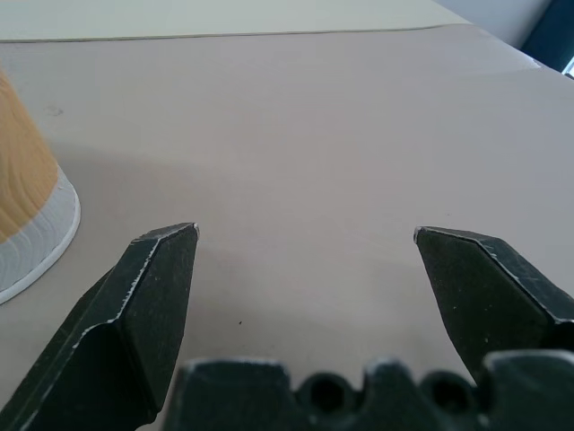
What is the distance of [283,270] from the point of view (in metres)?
0.123

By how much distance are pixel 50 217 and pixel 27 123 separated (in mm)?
30

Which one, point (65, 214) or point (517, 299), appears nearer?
point (517, 299)

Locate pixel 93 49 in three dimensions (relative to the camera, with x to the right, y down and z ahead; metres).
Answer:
(-0.113, -0.097, 0.210)

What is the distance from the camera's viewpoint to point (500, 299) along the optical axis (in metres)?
0.068

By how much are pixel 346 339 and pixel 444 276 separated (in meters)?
0.036

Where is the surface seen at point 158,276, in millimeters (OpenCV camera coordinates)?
(-25, 12, 70)

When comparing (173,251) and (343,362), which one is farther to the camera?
(343,362)

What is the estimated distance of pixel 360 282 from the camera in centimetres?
12.3

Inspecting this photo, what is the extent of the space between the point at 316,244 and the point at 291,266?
14 mm

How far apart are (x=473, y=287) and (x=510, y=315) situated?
11mm

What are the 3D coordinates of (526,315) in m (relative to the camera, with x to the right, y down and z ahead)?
(0.042, 0.018, 0.062)

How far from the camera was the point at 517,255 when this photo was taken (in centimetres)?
7.2

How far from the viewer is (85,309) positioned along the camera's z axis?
0.060 metres

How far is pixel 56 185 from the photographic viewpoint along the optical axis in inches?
4.78

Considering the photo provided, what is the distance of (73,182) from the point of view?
135 millimetres

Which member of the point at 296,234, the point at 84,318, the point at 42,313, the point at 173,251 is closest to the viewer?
the point at 84,318

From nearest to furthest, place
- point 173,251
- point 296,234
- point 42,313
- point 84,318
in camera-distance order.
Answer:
point 84,318 → point 173,251 → point 42,313 → point 296,234

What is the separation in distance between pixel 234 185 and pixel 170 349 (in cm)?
8.5

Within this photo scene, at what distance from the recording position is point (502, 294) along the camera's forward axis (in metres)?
0.067

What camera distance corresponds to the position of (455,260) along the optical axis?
0.274 ft

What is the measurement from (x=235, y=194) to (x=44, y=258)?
69mm

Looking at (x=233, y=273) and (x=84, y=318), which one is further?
(x=233, y=273)
